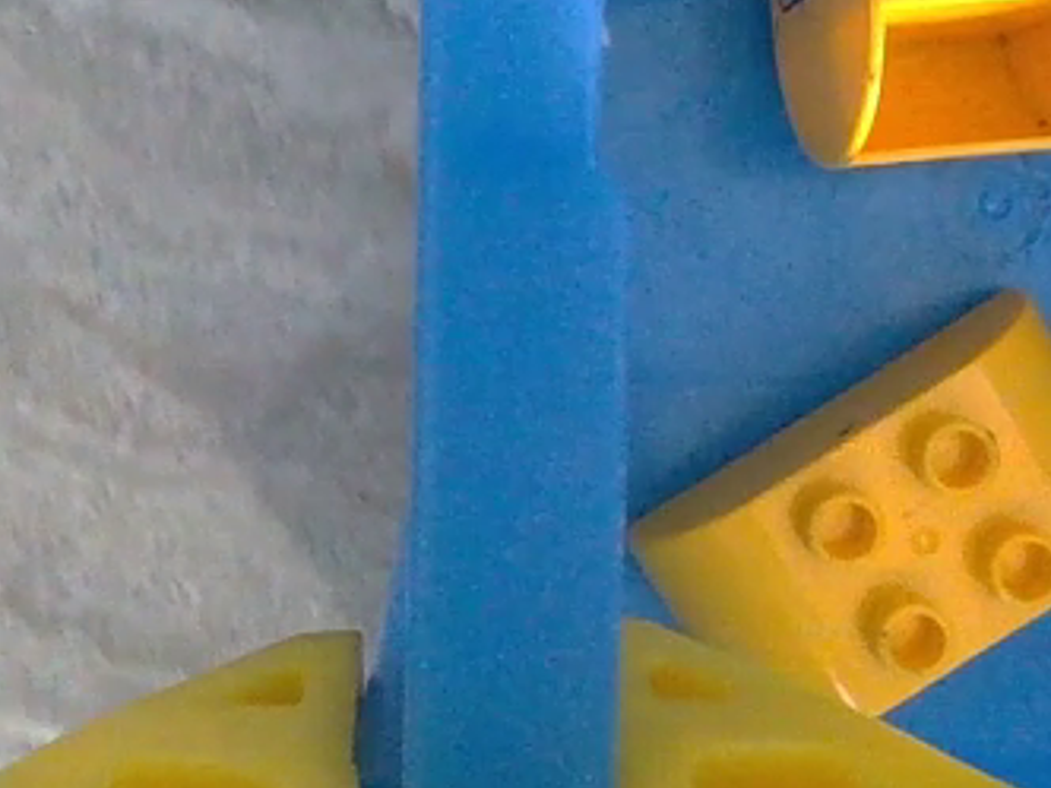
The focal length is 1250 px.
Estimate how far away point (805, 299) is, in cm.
16.5
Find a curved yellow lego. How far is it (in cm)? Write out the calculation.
Location: (894, 539)
Edges: (822, 408), (977, 655)
Size in pixels = √((977 - 822)² + (655 - 408)²) = 292 px
True size ≈ 3.4 cm
Depth = focal length · true size / size in pixels = 1250 · 3.4 / 292 = 14.6 cm
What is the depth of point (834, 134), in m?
0.143
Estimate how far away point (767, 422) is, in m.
0.165
